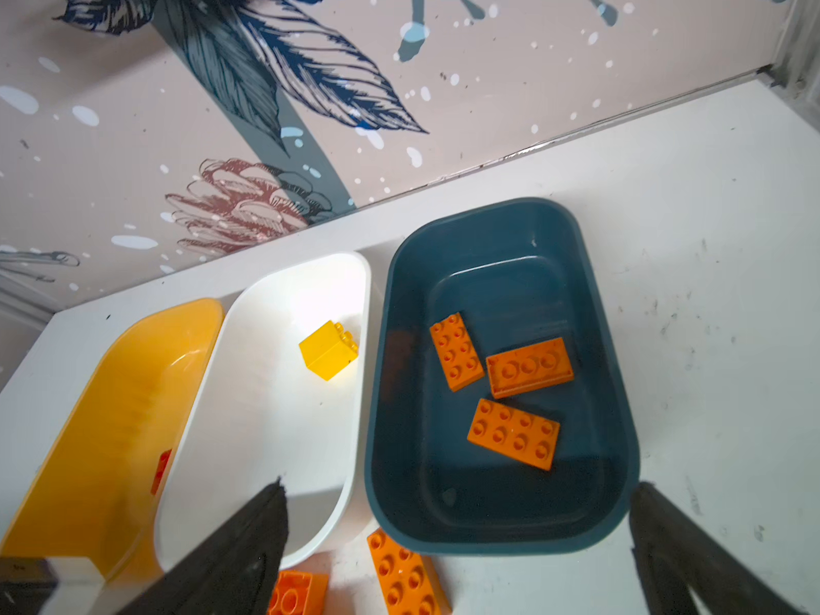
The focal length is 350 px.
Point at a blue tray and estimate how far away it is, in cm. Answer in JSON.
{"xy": [500, 543], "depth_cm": 17.8}
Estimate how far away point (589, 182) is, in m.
0.379
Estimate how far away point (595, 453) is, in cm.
23.9
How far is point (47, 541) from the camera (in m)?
0.302
